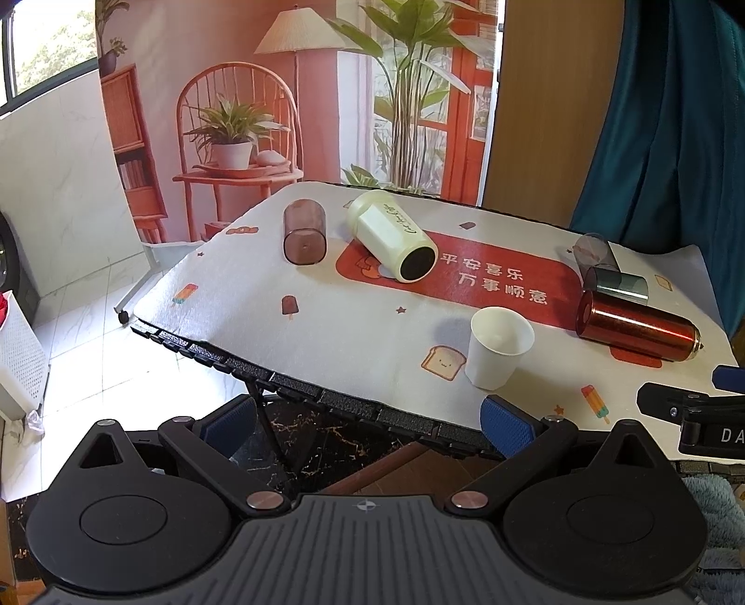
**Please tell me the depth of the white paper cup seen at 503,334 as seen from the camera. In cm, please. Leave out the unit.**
34.1

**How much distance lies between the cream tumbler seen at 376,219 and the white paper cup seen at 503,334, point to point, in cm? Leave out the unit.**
23.4

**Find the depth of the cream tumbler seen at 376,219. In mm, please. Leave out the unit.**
464

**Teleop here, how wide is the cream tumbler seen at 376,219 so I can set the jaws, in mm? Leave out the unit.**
71

